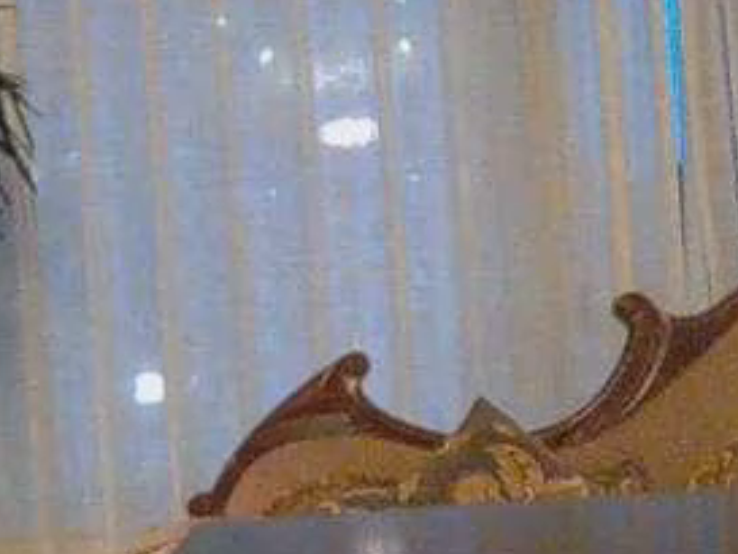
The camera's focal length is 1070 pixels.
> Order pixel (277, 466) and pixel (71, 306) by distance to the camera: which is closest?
pixel (277, 466)
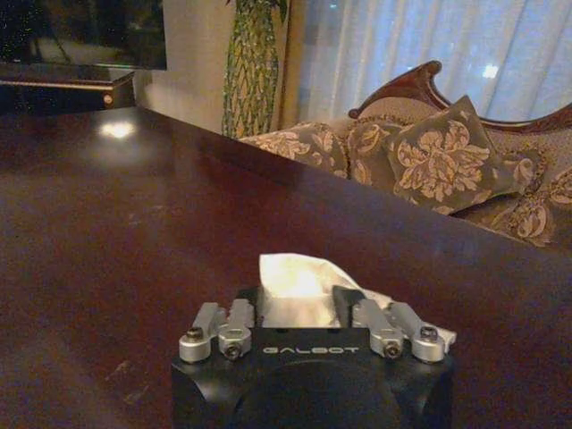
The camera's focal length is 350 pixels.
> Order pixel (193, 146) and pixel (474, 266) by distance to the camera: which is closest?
pixel (474, 266)
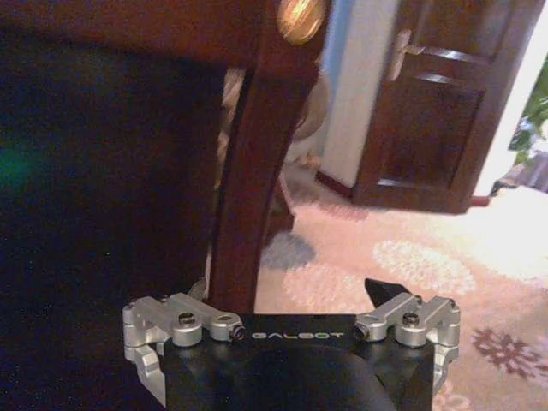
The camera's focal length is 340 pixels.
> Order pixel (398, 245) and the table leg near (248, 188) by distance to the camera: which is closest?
the table leg near (248, 188)
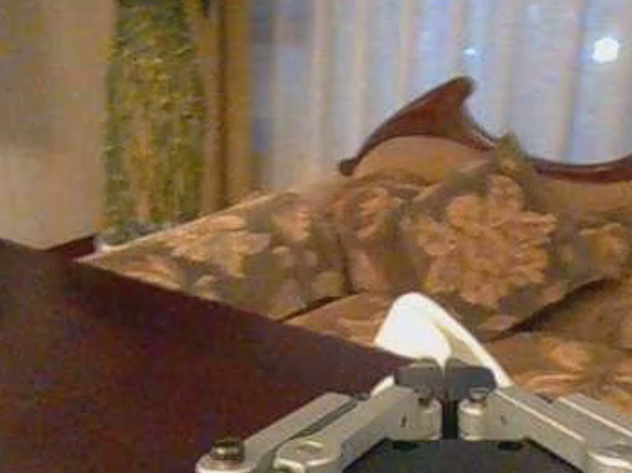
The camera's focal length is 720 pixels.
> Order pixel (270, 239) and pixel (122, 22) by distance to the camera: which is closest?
pixel (270, 239)
